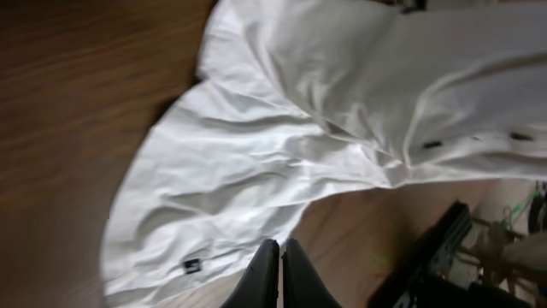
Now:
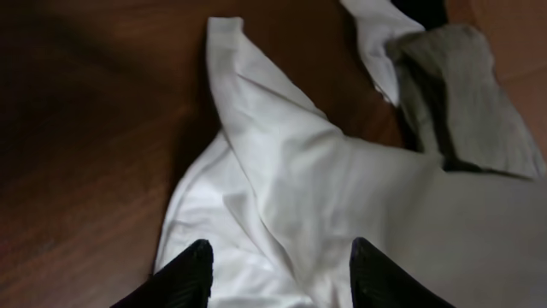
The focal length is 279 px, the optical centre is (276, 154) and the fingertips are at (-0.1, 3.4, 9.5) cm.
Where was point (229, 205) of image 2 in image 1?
[246, 33]
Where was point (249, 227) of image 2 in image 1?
[259, 50]
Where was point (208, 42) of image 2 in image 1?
out of view
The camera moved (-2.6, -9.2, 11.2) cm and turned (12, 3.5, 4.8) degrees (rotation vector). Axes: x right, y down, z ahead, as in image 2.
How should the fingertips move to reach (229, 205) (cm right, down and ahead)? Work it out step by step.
Same point in image 1: (246, 33)
Lens distortion: small
With the camera's turn undone = (246, 33) rotated by (-12, -3.5, -4.8) degrees = (224, 100)
Parallax in y = 100 - 205 = -105 px
Pixels from centre = 100 - 154 = -54 px
Depth = (focal length * move down - pixels from centre * move ahead) / parallax = (279 * (-9.2) - (-54) * 11.2) / (-105) = (-2566.8 - (-604.8)) / (-105) = -1962 / (-105) = 18.7 cm
Right of the camera = (x - centre x) * depth / focal length = (229 - 276) * 18.7 / 279 = -3.2 cm
Down from the camera = (y - centre y) * depth / focal length = (205 - 154) * 18.7 / 279 = 3.4 cm
Offset = (right, down, depth) - fingertips = (-3.2, 3.4, 18.7) - (-0.1, 3.4, 9.5) = (-3.1, 0.0, 9.2) cm
Would the fingertips close on that exact spot? no
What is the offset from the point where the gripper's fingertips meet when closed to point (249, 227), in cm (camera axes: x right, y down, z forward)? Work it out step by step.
Same point in image 1: (259, 50)
Lens distortion: small
With the camera's turn undone = (259, 50) rotated by (-12, -3.5, -4.8) degrees = (237, 114)
Parallax in y = 114 - 227 = -113 px
Pixels from centre = 114 - 154 = -40 px
Depth = (focal length * move down - pixels from centre * move ahead) / parallax = (279 * (-9.2) - (-40) * 11.2) / (-113) = (-2566.8 - (-448)) / (-113) = -2118.8 / (-113) = 18.8 cm
Right of the camera = (x - centre x) * depth / focal length = (249 - 276) * 18.8 / 279 = -1.8 cm
Down from the camera = (y - centre y) * depth / focal length = (227 - 154) * 18.8 / 279 = 4.9 cm
Offset = (right, down, depth) - fingertips = (-1.8, 4.9, 18.8) - (-0.1, 3.4, 9.5) = (-1.7, 1.5, 9.3) cm
Would the fingertips close on that exact spot? no
